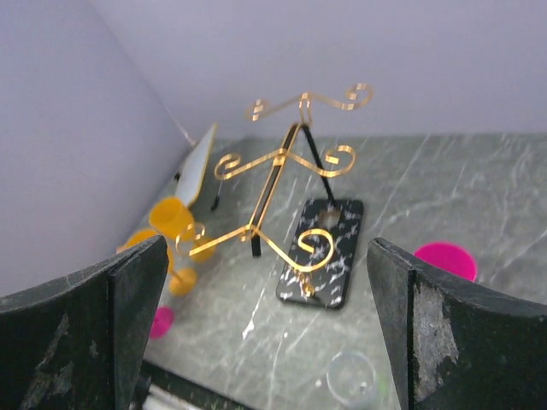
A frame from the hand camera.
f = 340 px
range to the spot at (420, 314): 3.8 in
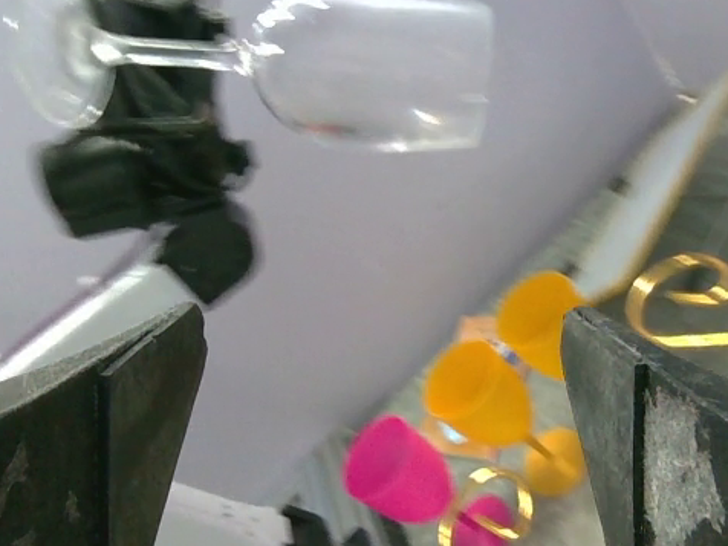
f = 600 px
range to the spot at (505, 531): 23.9 in
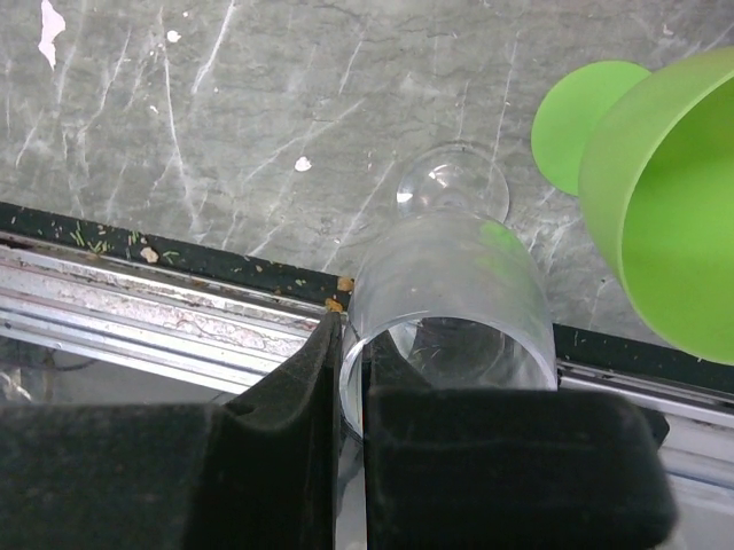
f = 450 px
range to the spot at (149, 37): 10.6 in
